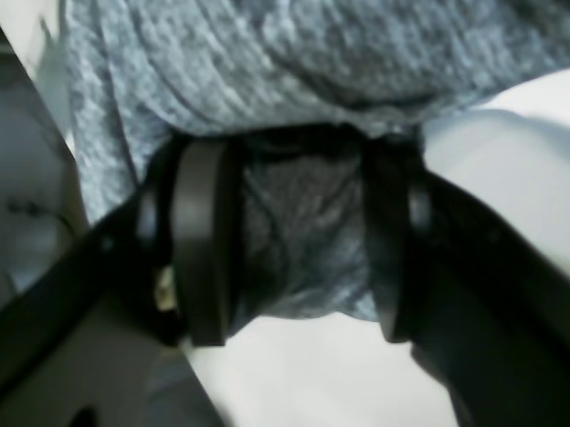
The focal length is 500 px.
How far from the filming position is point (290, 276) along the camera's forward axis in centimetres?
9.8

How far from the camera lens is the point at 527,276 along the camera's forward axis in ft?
0.225

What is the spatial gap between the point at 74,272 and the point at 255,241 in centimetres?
3.3

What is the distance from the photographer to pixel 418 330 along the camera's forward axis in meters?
0.090

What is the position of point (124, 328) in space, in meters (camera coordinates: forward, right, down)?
(0.079, -0.025, 0.017)

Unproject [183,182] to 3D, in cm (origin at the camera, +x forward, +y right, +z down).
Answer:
(8.5, -1.7, -0.5)

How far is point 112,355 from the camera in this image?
0.077 metres

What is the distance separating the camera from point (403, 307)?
0.288 ft

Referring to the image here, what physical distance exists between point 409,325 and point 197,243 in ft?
0.132

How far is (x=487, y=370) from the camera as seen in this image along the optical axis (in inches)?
2.80

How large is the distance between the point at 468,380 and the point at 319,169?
0.146 ft

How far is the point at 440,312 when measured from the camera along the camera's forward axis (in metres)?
0.081

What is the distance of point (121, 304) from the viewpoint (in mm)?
78

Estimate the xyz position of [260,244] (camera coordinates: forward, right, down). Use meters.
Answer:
(0.096, -0.005, 0.006)

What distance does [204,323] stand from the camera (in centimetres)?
8.9
